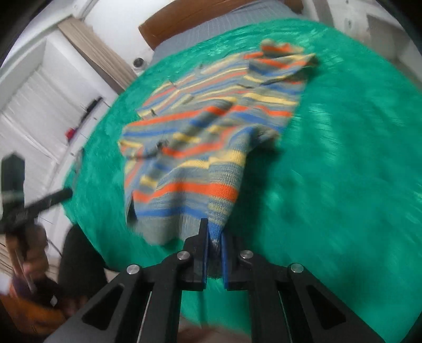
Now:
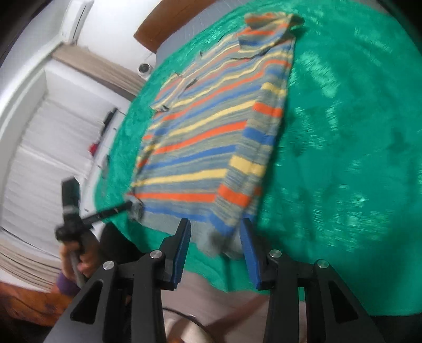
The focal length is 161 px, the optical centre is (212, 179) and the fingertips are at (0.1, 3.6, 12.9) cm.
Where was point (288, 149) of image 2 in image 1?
[280, 214]
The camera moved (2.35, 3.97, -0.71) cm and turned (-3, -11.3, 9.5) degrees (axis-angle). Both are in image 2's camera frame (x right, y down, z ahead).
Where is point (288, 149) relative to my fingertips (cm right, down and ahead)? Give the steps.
In image 1: (280, 214)
Lens distortion: too large to triangulate
Depth by eye ≈ 13.0 cm
Right of the camera ≈ 6.8 cm
Down from the camera ≈ -2.6 cm
Offset = (right, down, depth) − fingertips = (6.8, -2.6, 13.0) − (0.1, 3.6, 12.9) = (6.7, -6.2, 0.1) cm
Between the fingers? no
